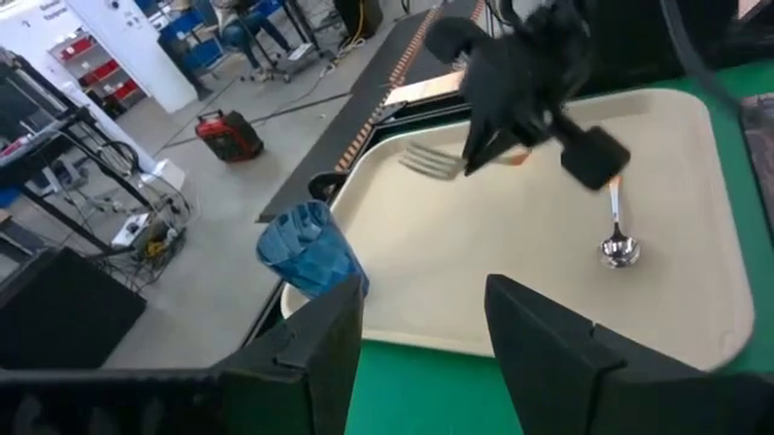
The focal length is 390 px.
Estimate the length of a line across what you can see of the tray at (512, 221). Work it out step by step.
Physical size ≈ 34.2 cm
Edges: (372, 285), (732, 219)
Apparent size = √((732 − 372)² + (285 − 219)²) = 366 px
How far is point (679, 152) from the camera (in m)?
0.41
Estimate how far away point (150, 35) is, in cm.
532.1
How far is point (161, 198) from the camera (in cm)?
350.3
